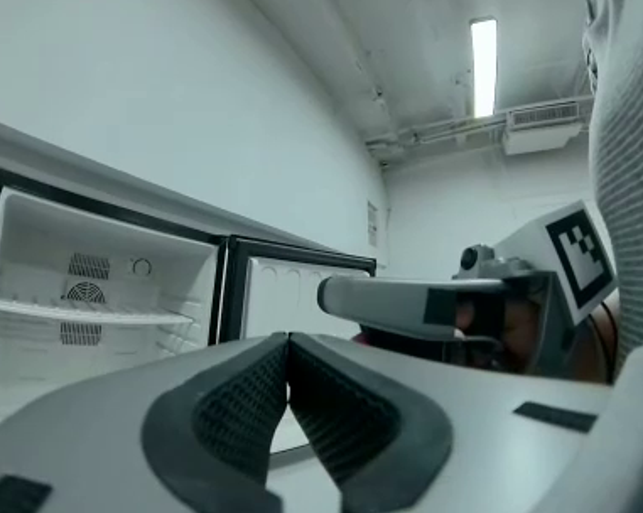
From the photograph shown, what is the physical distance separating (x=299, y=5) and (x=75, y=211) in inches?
85.72

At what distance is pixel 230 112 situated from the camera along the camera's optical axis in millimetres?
1189

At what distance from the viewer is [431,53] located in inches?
78.17

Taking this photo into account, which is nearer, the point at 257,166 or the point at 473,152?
the point at 257,166

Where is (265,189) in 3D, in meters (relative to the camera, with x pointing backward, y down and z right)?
(-1.467, -0.399, -0.333)

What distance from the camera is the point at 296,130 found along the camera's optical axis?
1.772 metres

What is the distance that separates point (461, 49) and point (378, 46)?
0.867 meters

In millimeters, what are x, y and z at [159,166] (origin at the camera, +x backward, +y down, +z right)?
(-866, -355, -663)

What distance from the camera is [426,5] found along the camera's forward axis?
4.934 feet

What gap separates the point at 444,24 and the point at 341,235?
2.239m

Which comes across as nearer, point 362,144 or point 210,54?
point 210,54

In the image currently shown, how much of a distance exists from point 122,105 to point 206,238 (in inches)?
31.19

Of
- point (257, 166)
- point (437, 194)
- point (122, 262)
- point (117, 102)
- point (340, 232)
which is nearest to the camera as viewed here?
point (122, 262)

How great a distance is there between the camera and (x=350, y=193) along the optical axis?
263.9cm

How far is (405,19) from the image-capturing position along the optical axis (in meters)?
1.649

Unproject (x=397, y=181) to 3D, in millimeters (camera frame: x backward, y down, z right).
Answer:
(-3918, -1165, 1235)

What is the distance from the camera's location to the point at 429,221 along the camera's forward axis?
12.003ft

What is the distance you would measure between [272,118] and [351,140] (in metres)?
1.521

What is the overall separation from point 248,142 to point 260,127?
17.6cm

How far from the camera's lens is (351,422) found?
0.083 meters

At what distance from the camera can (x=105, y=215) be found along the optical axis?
29.7 centimetres

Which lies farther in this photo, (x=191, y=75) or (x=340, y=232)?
(x=340, y=232)

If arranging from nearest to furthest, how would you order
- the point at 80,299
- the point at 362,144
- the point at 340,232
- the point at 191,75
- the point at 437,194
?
1. the point at 80,299
2. the point at 191,75
3. the point at 340,232
4. the point at 362,144
5. the point at 437,194
